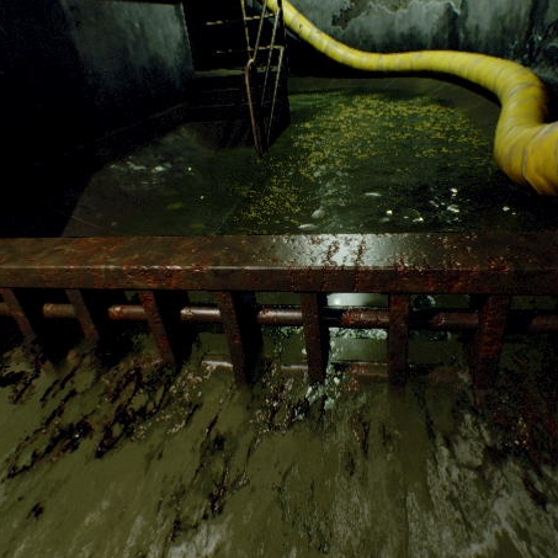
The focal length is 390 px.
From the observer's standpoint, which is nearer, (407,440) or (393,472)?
(393,472)

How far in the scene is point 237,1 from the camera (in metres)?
12.3

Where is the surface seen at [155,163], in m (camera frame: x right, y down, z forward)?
(-1.29, -1.23, 4.17)

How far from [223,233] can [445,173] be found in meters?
2.14

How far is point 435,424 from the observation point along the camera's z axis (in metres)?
1.57

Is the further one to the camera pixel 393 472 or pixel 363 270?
pixel 393 472

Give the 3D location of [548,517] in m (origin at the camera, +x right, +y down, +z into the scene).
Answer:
(0.77, 0.68, 1.13)

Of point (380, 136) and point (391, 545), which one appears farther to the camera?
point (380, 136)

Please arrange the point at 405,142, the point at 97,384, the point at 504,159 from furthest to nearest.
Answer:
the point at 405,142 → the point at 504,159 → the point at 97,384

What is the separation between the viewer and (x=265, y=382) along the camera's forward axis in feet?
6.01

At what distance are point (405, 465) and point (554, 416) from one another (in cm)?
55

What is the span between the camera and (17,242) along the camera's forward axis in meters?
1.72

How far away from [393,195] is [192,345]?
8.47ft

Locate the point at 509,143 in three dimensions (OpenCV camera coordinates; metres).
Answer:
(1.55, -0.91, 2.51)

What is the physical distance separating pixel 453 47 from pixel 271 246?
302 inches

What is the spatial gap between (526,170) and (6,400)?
9.06 ft

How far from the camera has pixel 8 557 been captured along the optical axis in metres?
1.40

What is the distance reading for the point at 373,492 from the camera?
139 cm

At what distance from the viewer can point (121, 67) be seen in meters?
4.20

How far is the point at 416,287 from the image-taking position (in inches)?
47.8

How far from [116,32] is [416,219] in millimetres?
3661

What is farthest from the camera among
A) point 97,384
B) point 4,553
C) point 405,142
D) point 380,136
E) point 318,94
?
point 318,94

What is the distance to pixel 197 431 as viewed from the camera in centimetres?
170
